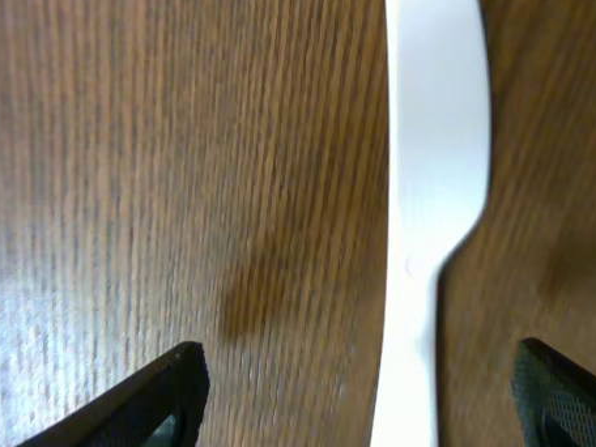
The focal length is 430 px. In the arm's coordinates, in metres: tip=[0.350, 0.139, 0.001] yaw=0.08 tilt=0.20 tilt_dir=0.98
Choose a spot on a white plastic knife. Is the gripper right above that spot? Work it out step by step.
White plastic knife: at (438, 86)
Where the gripper would land: (353, 330)
Offset right in the image ≈ 0.018 m
Offset up in the image ≈ 0.060 m
Image right, in the arm's axes = (cos(yaw), sin(yaw)) = (cos(0.08), sin(0.08)) = (0.997, 0.080)
Image up, in the arm's axes = (-sin(yaw), cos(yaw)) = (-0.080, 0.997)
Move = offset right · image right + offset up · image up = 0.018 · (0.997, 0.080) + 0.060 · (-0.080, 0.997) = (0.013, 0.061) m
Goal = tip + move = (0.350, 0.139) + (0.013, 0.061) = (0.363, 0.200) m
Length of the move = √(0.013² + 0.061²) = 0.062 m
Lined up (within 0.02 m)? 0.062 ≥ 0.02, so no
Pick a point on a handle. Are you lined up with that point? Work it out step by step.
Handle: at (407, 403)
Where the gripper would land: (353, 330)
Offset right in the image ≈ 0.015 m
Offset up in the image ≈ -0.024 m
Image right, in the arm's axes = (cos(yaw), sin(yaw)) = (cos(0.08), sin(0.08)) = (0.997, 0.080)
Image up, in the arm's axes = (-sin(yaw), cos(yaw)) = (-0.080, 0.997)
Move = offset right · image right + offset up · image up = 0.015 · (0.997, 0.080) + (-0.024) · (-0.080, 0.997) = (0.017, -0.023) m
Goal = tip + move = (0.350, 0.139) + (0.017, -0.023) = (0.367, 0.116) m
Length of the move = √(0.017² + (-0.023)²) = 0.029 m
Lined up (within 0.02 m)? 0.029 ≥ 0.02, so no
